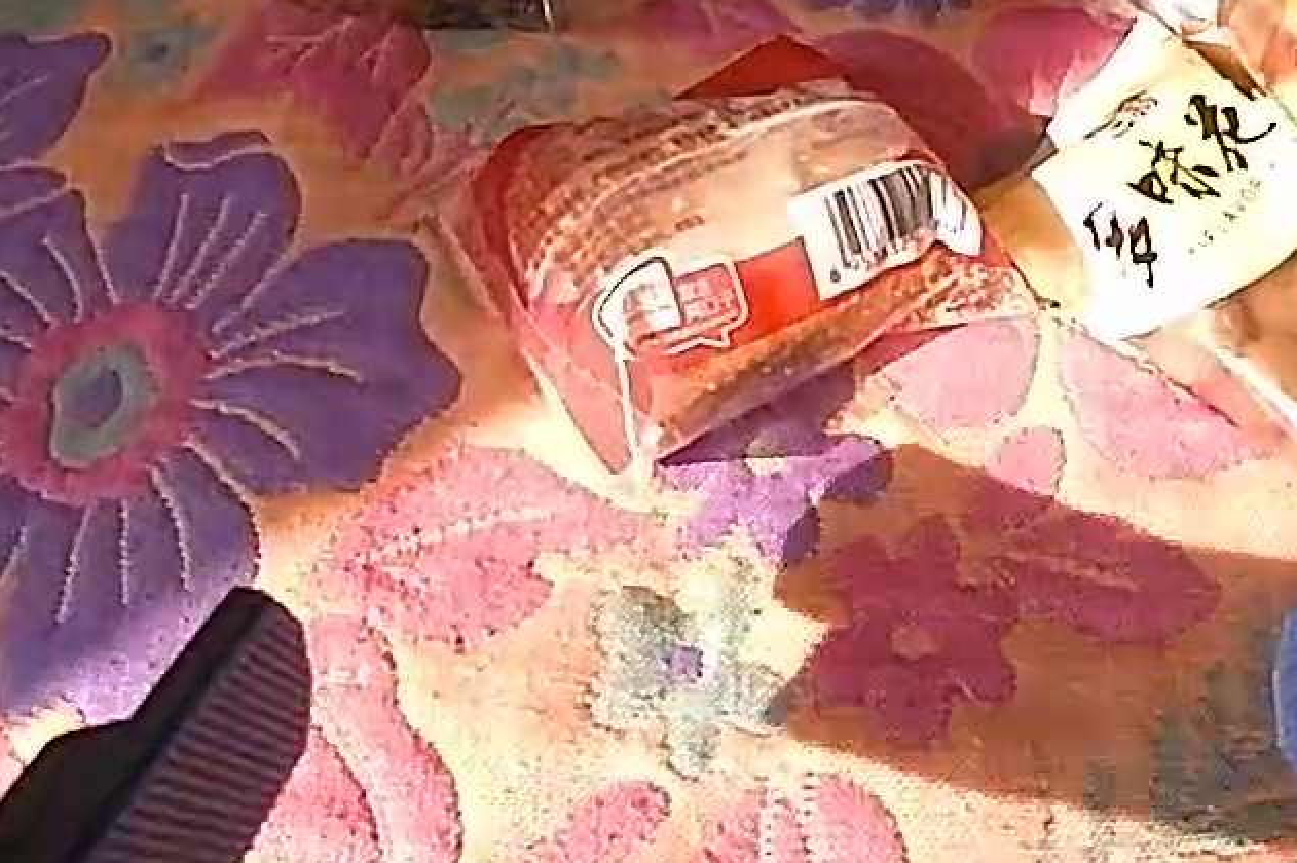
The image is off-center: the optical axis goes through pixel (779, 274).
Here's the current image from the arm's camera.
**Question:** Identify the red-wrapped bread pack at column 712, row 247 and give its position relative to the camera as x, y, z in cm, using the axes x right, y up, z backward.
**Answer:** (-1.0, 0.1, -16.6)

